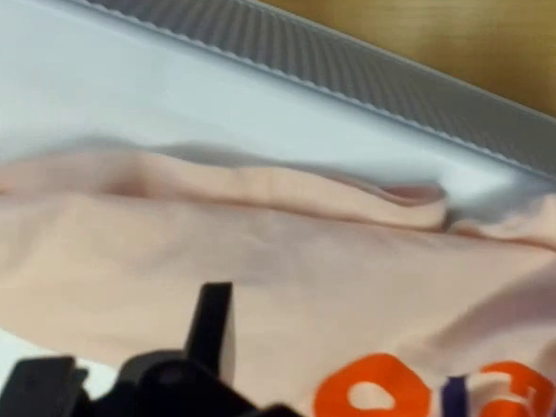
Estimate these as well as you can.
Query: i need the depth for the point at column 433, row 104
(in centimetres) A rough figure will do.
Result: Roughly 31 cm.
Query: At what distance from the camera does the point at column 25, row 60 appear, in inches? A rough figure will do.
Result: Maybe 10 in.
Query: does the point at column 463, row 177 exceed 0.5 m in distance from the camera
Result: No
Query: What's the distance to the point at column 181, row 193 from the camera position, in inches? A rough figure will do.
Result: It's 10 in away.
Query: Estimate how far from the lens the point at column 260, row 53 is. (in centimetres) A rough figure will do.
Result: 27 cm from the camera.
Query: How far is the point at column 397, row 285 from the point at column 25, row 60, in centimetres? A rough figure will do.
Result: 15 cm
